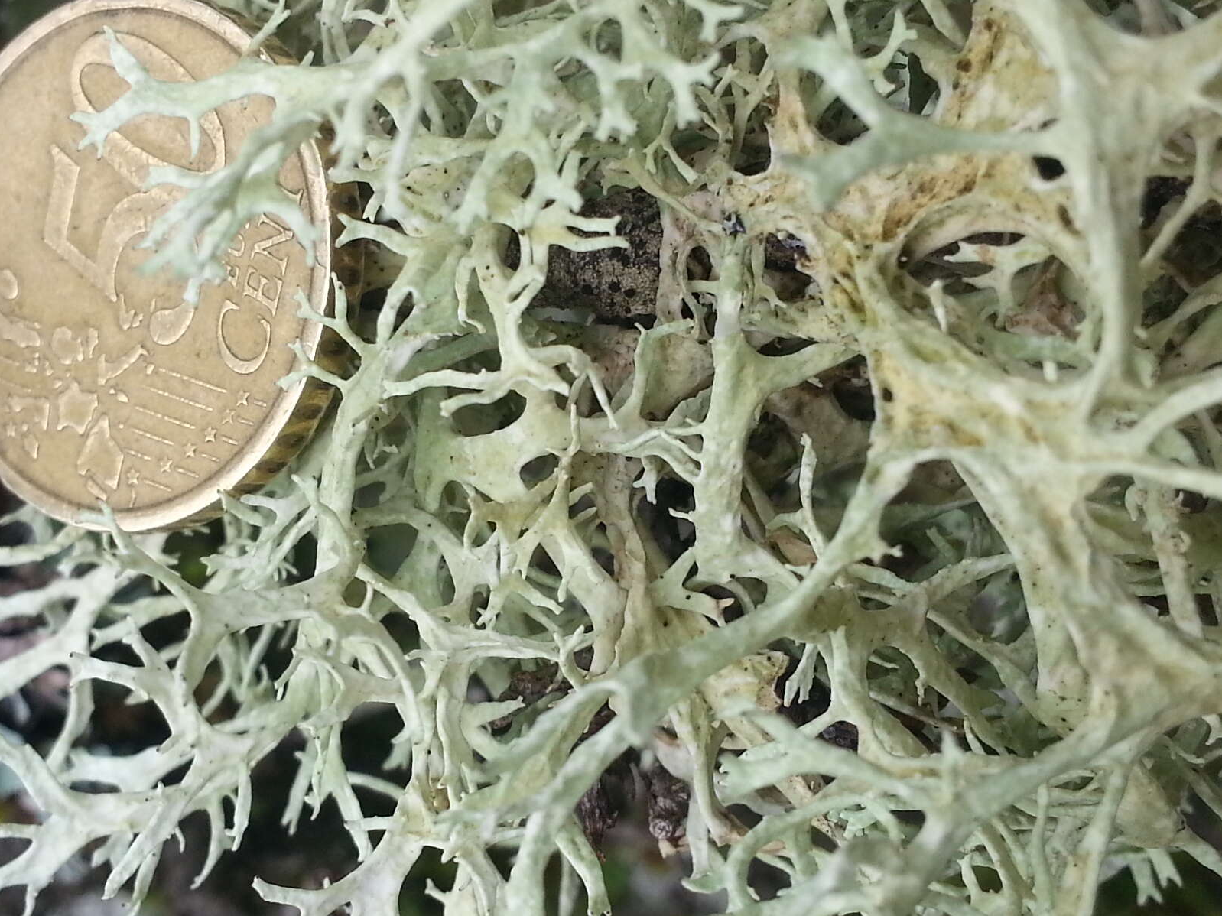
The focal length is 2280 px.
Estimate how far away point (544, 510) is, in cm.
9.6
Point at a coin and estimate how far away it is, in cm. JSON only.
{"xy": [94, 290], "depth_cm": 10.4}
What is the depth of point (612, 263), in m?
0.097
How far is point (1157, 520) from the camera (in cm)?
8.9
